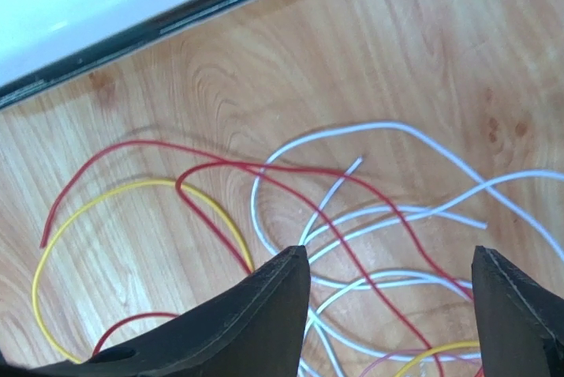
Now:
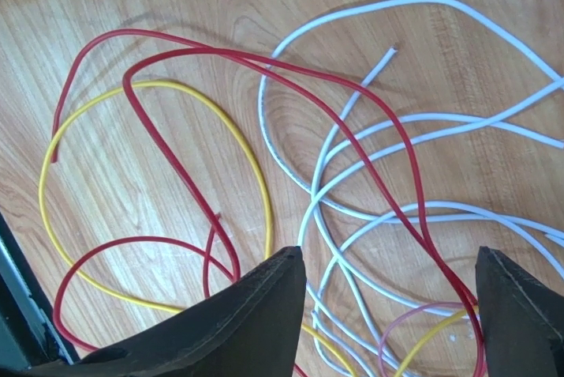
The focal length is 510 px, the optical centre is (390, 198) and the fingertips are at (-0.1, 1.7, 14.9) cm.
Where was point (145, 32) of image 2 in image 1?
[150, 141]
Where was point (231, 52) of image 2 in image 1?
[227, 158]
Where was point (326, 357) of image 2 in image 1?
out of view
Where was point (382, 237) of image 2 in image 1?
[350, 301]
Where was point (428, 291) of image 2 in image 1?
[389, 342]
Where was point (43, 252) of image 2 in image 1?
[18, 333]
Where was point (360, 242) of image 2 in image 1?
[332, 306]
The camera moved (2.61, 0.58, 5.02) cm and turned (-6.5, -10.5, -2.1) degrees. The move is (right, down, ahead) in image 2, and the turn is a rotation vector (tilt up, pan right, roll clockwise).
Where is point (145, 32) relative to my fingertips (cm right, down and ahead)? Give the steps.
In image 1: (150, 141)
Lens distortion: small
Corrected for the turn = (150, 141) rotated by (6.5, 10.5, 2.1) degrees = (256, 80)
Shift in x = 256 - 145 = 111 px
Pixels from centre = 256 - 390 = -134 px
Depth = (focal length × move right - pixels from centre × move ahead) / shift = (510 × 2.61 - (-134) × 5.02) / 111 = (1331.1 - (-672.68)) / 111 = 2003.78 / 111 = 18.1 cm
Right of the camera = (x - centre x) × depth / focal length = (145 - 390) × 18.1 / 510 = -8.7 cm
Down from the camera = (y - centre y) × depth / focal length = (32 - 198) × 18.1 / 510 = -5.9 cm
Offset = (right, down, depth) - fingertips = (-8.7, -5.9, 18.1) - (-0.1, 1.7, 14.9) = (-8.6, -7.6, 3.2) cm
Is that point where the fingertips would close? no
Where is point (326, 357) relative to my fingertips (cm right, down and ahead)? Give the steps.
In image 1: out of view, so can't triangulate
Depth by eye ≈ 20.0 cm
Right of the camera = (x - centre x) × depth / focal length = (326 - 390) × 20.0 / 510 = -2.5 cm
Down from the camera = (y - centre y) × depth / focal length = (357 - 198) × 20.0 / 510 = 6.2 cm
Offset = (right, down, depth) - fingertips = (-2.5, 6.2, 20.0) - (-0.1, 1.7, 14.9) = (-2.4, 4.5, 5.1) cm
Is that point where the fingertips would close? no
